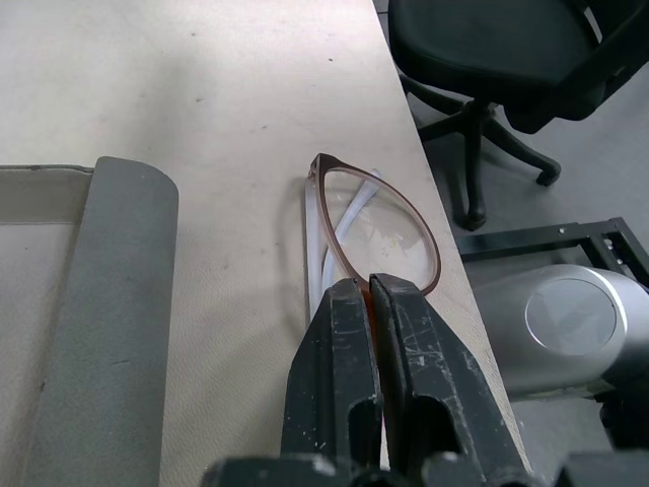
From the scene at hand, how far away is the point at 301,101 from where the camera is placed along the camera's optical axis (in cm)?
16.6

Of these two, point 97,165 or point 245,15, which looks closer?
point 97,165

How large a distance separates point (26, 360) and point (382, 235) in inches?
4.22

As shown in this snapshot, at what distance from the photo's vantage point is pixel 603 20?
2.563 ft

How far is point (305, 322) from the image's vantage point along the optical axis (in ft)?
0.39

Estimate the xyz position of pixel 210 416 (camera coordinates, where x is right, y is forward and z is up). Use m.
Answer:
(-0.029, 0.102, -0.044)

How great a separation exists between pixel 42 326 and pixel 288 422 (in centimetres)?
8.3

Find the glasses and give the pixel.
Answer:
(377, 218)

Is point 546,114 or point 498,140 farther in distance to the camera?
point 498,140

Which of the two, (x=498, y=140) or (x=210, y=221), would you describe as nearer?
(x=210, y=221)

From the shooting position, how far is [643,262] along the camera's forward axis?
2.869 feet

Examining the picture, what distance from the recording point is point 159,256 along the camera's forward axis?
0.327ft

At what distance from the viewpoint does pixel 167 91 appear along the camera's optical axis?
0.522 ft

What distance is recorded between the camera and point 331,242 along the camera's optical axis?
12.8 centimetres

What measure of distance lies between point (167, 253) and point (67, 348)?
0.106 ft

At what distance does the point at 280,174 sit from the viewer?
145mm

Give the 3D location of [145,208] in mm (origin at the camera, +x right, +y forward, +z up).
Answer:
(-46, 102, 10)
